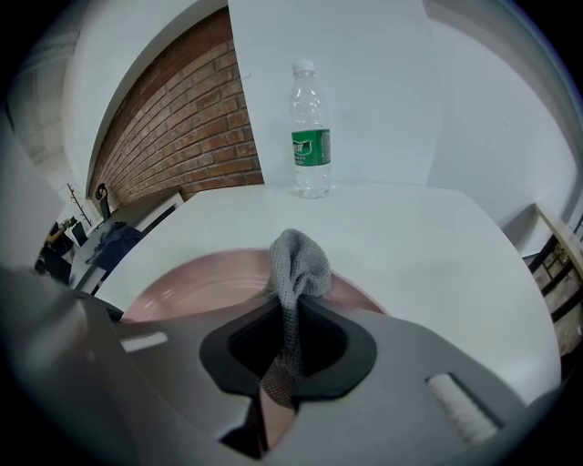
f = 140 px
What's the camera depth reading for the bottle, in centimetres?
18.0

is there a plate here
Yes.

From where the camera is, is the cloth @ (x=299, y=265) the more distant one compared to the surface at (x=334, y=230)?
No.

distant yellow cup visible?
No.

